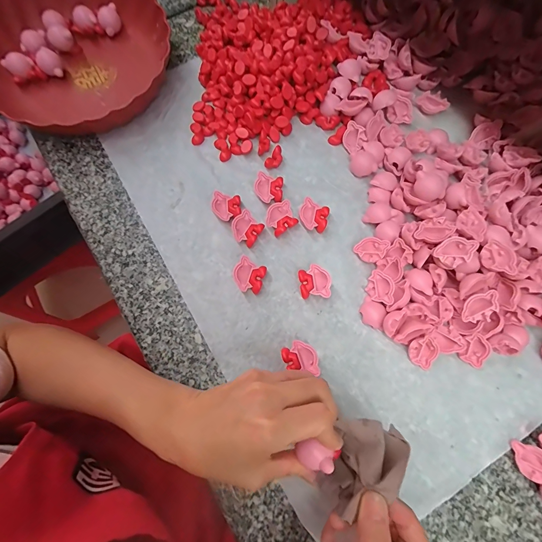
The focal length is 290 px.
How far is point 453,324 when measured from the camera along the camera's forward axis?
30.8 centimetres

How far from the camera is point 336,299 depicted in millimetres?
321

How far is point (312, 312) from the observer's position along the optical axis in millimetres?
318

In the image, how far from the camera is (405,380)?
29.9cm

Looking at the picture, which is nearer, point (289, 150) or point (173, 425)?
point (173, 425)

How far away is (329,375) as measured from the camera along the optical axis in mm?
299

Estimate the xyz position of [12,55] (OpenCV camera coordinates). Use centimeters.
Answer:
(-33.8, -28.1, 38.3)

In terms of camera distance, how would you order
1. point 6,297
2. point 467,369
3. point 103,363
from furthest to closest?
point 6,297
point 467,369
point 103,363

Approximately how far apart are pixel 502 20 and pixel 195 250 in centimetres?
45.6

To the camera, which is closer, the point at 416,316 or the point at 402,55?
the point at 416,316

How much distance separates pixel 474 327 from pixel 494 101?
0.282 metres

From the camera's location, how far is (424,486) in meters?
0.272

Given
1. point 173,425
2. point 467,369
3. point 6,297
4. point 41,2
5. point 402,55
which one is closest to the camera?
point 173,425

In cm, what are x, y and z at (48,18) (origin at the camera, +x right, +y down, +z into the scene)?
(-30.3, -34.5, 39.9)

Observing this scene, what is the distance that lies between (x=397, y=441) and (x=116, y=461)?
28.7 cm

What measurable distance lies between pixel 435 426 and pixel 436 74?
41.1 cm

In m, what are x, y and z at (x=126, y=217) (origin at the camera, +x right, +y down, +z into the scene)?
(-0.173, -0.064, 0.350)

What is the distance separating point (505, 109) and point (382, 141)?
15.0cm

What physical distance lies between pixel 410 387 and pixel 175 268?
281 mm

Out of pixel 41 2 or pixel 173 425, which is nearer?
pixel 173 425

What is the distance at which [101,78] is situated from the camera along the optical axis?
1.347ft

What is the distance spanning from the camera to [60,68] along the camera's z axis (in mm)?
398

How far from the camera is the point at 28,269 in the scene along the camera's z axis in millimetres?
559
